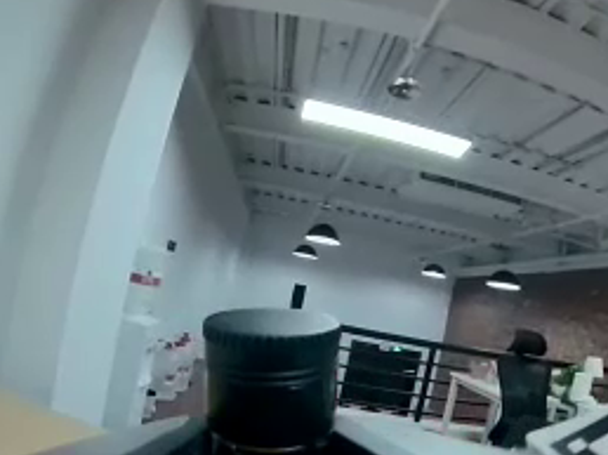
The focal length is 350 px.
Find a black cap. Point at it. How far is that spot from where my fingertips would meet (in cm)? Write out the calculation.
Where the fingertips would meet: at (279, 397), depth ≈ 11.0 cm
Black cap: at (274, 361), depth ≈ 8.0 cm
Ahead = object depth - fingertip depth = 8.0 - 11.0 = -3.0 cm
Right of the fingertips ≈ -0.3 cm
Down from the fingertips ≈ -2.4 cm
Straight-line distance = sqrt(ahead^2 + right^2 + down^2) = sqrt((-3.0)^2 + (-0.3)^2 + (-2.4)^2) = 3.9 cm
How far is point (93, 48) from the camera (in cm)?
132.5
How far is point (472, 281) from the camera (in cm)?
499.2
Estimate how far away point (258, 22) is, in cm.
234.0
